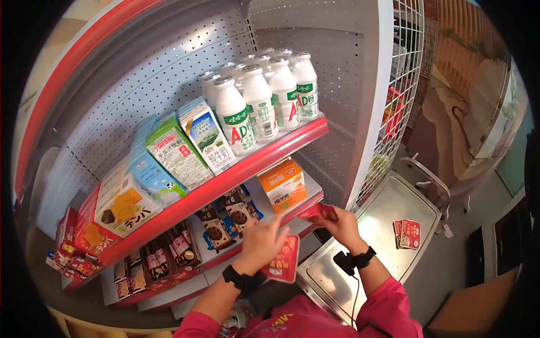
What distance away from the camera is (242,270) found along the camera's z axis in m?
0.288

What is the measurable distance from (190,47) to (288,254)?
0.572m

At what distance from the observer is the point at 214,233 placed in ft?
1.671

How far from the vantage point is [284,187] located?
1.608ft

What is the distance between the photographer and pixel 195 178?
27.8cm

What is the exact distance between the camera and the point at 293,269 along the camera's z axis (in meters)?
0.340

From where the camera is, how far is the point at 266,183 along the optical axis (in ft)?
1.587

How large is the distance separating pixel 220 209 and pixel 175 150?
0.424m

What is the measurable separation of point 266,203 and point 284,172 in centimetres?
16.9

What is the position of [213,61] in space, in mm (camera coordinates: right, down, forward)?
(-177, -320, 397)

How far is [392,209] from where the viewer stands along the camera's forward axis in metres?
0.662

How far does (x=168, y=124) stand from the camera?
0.651ft

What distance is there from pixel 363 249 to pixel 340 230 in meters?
0.074

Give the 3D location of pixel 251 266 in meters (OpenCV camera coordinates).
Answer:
(-0.046, 0.178, 0.295)

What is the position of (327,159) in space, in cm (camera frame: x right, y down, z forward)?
(20.9, -5.5, 67.7)

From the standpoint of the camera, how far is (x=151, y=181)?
0.230 meters
